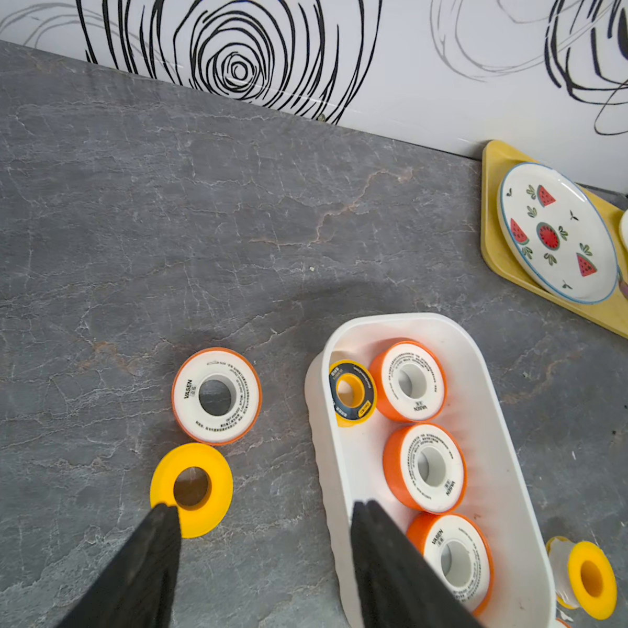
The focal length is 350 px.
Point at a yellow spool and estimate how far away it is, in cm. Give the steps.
Location: (203, 515)
Edge pixels: (163, 457), (223, 517)
Apparent size = sqrt((223 - 163)**2 + (517 - 457)**2) = 85 px
Actual size ~ 5.8 cm
Depth = focal length * actual size / apparent size = 350 * 5.8 / 85 = 23.9 cm
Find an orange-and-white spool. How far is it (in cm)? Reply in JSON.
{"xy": [405, 369], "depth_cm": 34.5}
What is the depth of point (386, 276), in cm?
39.7
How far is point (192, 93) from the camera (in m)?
0.394
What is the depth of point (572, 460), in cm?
39.5
